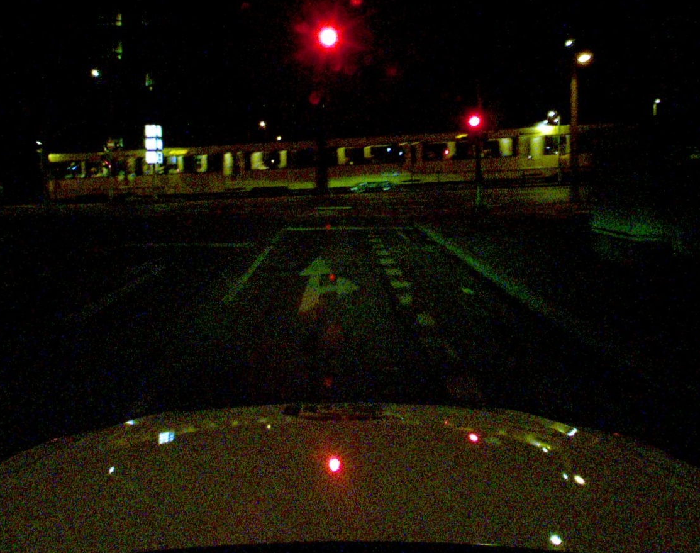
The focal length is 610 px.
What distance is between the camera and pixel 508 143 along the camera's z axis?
36600 millimetres

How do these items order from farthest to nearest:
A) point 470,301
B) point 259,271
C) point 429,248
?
point 429,248 > point 259,271 > point 470,301

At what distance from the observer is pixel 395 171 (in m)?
37.4

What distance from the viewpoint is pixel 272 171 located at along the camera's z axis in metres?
37.9

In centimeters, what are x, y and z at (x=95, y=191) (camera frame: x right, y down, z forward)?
(-1676, -538, 3919)

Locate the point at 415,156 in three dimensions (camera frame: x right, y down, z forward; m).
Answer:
(4.01, -7.20, 37.16)

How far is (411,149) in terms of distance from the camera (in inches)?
1460

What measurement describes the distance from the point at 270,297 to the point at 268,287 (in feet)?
2.32

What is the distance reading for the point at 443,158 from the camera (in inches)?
1460

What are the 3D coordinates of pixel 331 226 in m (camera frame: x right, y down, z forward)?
(-0.51, -1.30, 16.27)

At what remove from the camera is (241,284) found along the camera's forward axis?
8.08 m

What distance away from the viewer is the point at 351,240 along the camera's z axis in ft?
42.0

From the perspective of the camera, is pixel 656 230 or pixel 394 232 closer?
pixel 656 230

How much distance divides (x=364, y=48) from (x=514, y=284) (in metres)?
14.2

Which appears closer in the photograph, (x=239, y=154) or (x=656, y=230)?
(x=656, y=230)

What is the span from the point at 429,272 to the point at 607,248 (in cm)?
251

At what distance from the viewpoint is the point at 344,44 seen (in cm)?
1942

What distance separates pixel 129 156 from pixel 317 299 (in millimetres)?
35326

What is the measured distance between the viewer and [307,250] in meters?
11.5

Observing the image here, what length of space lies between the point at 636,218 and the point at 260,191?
1312 inches

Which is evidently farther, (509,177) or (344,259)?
(509,177)

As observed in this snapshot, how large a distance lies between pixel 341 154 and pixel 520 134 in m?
10.9

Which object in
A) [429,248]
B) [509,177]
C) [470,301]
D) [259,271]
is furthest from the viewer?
[509,177]
